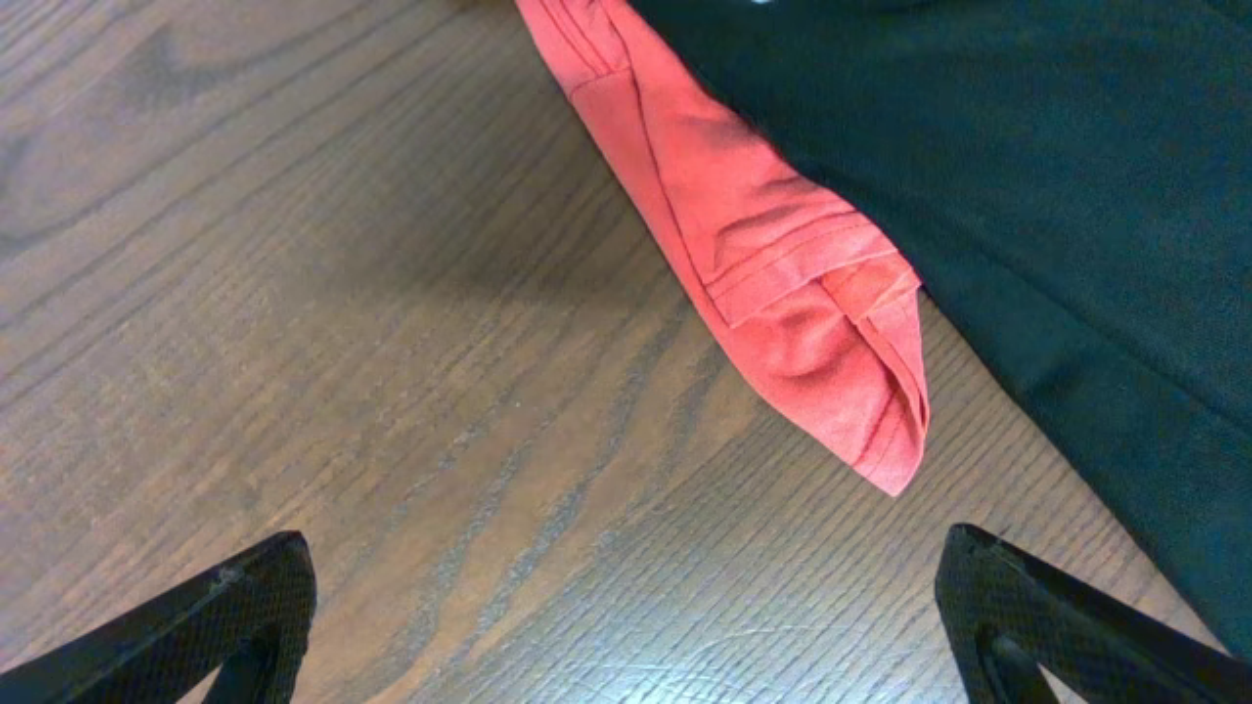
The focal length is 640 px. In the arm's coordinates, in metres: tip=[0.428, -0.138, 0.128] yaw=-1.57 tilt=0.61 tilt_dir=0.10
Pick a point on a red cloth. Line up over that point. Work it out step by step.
Red cloth: pixel (771, 274)
Spot straight below the gripper: (648, 512)
Error right in the image ≈ 0.043 m
Error up in the image ≈ 0.080 m
Image right, in the arm's axes = (cos(yaw), sin(yaw)) = (cos(-1.57), sin(-1.57)) = (0.001, -1.000)
Image up, in the arm's axes = (-sin(yaw), cos(yaw)) = (1.000, 0.001)
Move = error right × image right + error up × image up = 0.043 × (0.001, -1.000) + 0.080 × (1.000, 0.001) = (0.080, -0.043) m
Goal = tip + move = (0.428, -0.138) + (0.080, -0.043) = (0.508, -0.181) m
Length of the move = √(0.080² + (-0.043)²) = 0.091 m
Lined up before the move (within 0.02 m)? 0.091 ≥ 0.02, so no
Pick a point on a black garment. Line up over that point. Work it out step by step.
Black garment: pixel (1018, 176)
Spot straight below the gripper: (648, 512)
Error right in the image ≈ 0.132 m
Error up in the image ≈ 0.118 m
Image right, in the arm's axes = (cos(yaw), sin(yaw)) = (cos(-1.57), sin(-1.57)) = (0.001, -1.000)
Image up, in the arm's axes = (-sin(yaw), cos(yaw)) = (1.000, 0.001)
Move = error right × image right + error up × image up = 0.132 × (0.001, -1.000) + 0.118 × (1.000, 0.001) = (0.118, -0.132) m
Goal = tip + move = (0.428, -0.138) + (0.118, -0.132) = (0.546, -0.270) m
Length of the move = √(0.118² + (-0.132)²) = 0.177 m
Lined up before the move (within 0.02 m)? 0.177 ≥ 0.02, so no
